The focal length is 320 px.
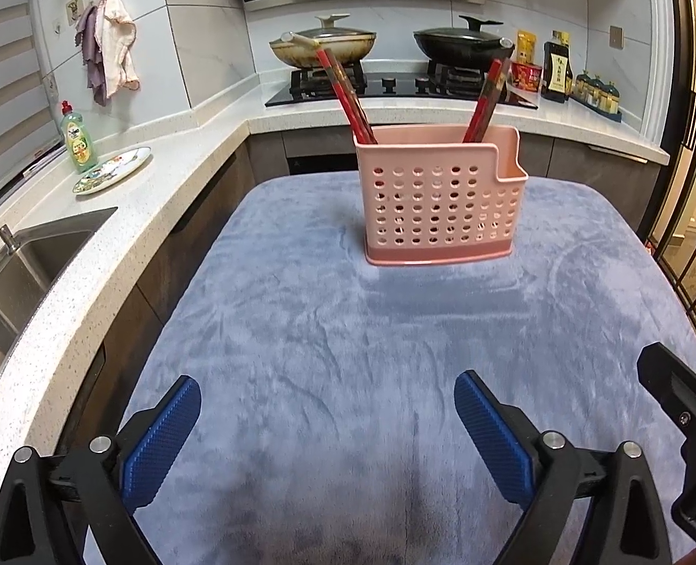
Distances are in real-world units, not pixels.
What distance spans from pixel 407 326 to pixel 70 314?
0.359m

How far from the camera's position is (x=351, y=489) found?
202 mm

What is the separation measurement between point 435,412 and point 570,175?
0.853 metres

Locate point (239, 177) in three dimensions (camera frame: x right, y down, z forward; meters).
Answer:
(-0.249, -0.245, 0.686)

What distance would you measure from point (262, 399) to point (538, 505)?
0.813 feet

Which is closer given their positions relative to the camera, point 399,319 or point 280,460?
point 280,460

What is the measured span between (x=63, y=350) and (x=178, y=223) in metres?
0.273

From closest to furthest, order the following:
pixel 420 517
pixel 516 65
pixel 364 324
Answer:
pixel 420 517 → pixel 364 324 → pixel 516 65

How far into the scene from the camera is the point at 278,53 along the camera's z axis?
0.735m

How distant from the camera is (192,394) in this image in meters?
0.102

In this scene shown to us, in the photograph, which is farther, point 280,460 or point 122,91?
point 122,91

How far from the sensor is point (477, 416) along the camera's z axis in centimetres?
9.5

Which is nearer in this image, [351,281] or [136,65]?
[351,281]

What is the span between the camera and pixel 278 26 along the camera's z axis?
0.921 meters

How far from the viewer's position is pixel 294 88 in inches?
32.03

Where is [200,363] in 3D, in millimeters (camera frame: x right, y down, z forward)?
(-146, 82, 289)

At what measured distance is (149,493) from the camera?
0.205 ft

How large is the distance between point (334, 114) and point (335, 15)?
1.028 ft

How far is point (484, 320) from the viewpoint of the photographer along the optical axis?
0.985 feet

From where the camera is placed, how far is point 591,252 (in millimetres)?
354

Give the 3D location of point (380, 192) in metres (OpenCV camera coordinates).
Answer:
(0.033, -0.088, 0.308)

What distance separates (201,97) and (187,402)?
86.9 cm

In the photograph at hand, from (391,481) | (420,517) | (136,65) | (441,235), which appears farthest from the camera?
(136,65)
